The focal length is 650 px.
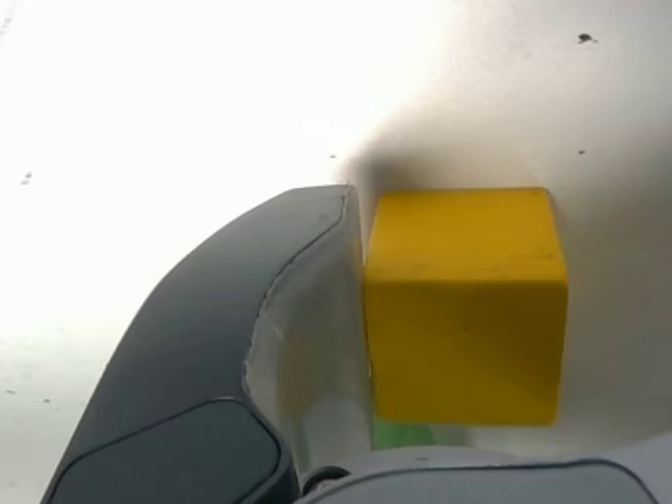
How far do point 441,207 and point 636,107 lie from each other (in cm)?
4.8

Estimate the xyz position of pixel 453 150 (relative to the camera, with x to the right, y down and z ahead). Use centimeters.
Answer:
(2.8, -2.4, 15.5)

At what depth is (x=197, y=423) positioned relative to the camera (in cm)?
7.4

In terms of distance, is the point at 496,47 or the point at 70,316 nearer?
the point at 496,47

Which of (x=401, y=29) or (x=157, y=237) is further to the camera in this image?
(x=157, y=237)

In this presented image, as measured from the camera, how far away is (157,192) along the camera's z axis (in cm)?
17.3

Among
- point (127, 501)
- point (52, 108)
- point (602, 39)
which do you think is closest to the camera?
point (127, 501)

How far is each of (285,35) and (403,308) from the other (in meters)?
0.068

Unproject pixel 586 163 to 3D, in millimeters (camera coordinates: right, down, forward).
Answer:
(59, -21, 151)

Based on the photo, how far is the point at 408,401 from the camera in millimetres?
135

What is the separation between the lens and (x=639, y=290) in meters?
0.167

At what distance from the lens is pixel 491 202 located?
15.1 cm

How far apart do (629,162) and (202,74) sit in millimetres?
102

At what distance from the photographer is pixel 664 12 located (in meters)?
0.132

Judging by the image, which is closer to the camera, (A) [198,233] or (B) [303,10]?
(B) [303,10]

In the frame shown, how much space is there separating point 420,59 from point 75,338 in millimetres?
138

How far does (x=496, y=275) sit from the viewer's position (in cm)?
12.2

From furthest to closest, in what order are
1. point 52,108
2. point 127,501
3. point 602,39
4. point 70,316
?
point 70,316
point 52,108
point 602,39
point 127,501

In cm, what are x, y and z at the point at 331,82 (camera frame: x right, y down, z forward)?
(-0.1, -3.9, 15.0)

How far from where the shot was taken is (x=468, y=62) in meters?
0.143

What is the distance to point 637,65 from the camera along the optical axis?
0.138 metres

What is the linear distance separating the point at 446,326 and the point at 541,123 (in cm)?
5.5

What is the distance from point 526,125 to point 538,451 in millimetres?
105
